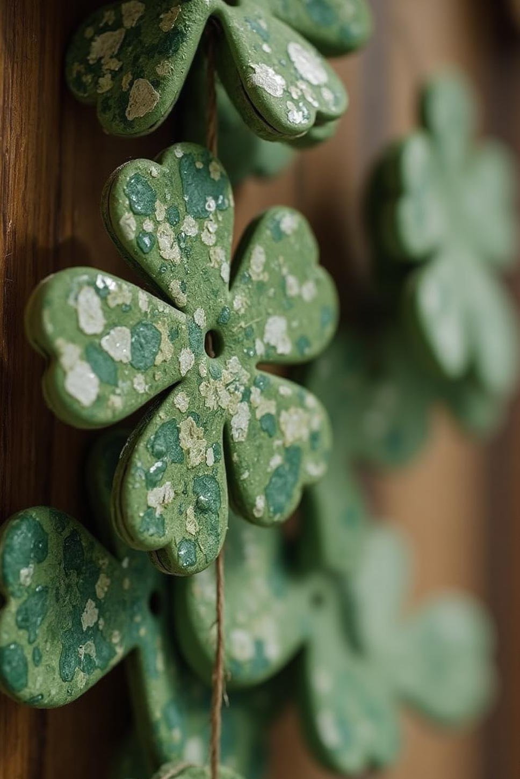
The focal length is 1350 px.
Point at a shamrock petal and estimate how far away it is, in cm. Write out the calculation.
Pixel: (343, 697)
Edges: (317, 579), (363, 770)
Span in the image = sqrt((363 - 317)^2 + (770 - 579)^2) = 196 px
Actual span: about 3.9 cm
Distance from the camera = focal length * actual span / span in the image = 1350 * 3.9 / 196 = 26.9 cm
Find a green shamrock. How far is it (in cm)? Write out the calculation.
Pixel: (173, 356)
Edges: (173, 147), (210, 562)
Span in the image = sqrt((210 - 173)^2 + (562 - 147)^2) = 417 px
Actual span: about 6.4 cm
Distance from the camera = focal length * actual span / span in the image = 1350 * 6.4 / 417 = 20.7 cm
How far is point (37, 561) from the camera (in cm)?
20.6
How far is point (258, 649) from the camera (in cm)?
24.2
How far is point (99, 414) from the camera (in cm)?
19.7
